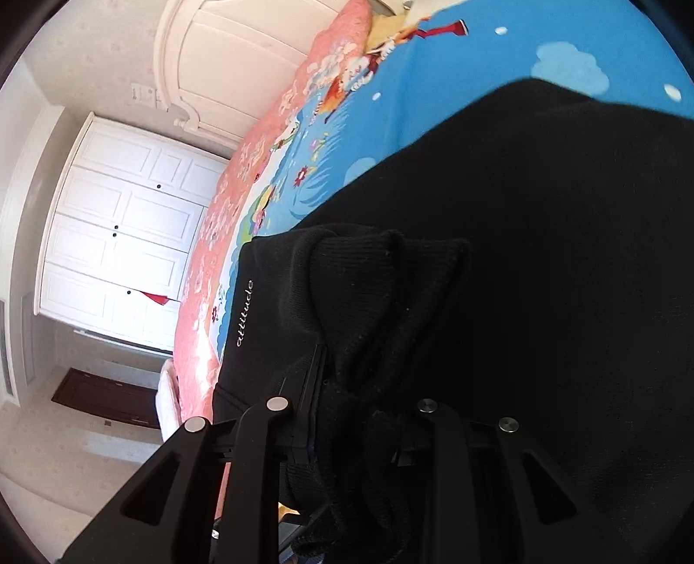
(1) point (x=474, y=179) further from lens than point (x=525, y=399)
True or false?
Solution: True
(2) Now determine: point (x=285, y=388) or point (x=205, y=180), which is farther from the camera?
Solution: point (x=205, y=180)
(3) What depth does the camera see point (x=259, y=113) at in centimeters? Number only.
Solution: 113.5
